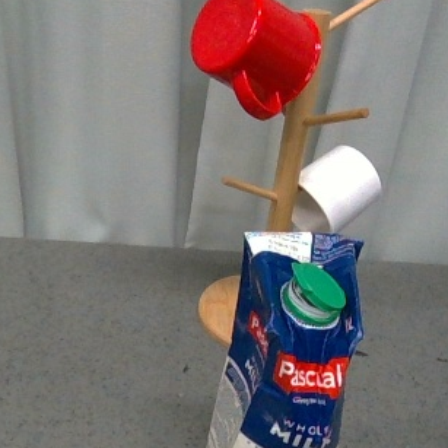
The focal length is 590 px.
Q: What is the maximum extent of the cup near (256, 45)? (in cm) Reply in plain English.
A: Tip to tip, the cup near (256, 45) measures about 9.3 centimetres.
Q: Planning a pinch grasp on the cup near (256, 45): how wide is it? (in cm) Reply in plain English.
A: To grasp the cup near (256, 45), the gripper must open about 6.7 centimetres.
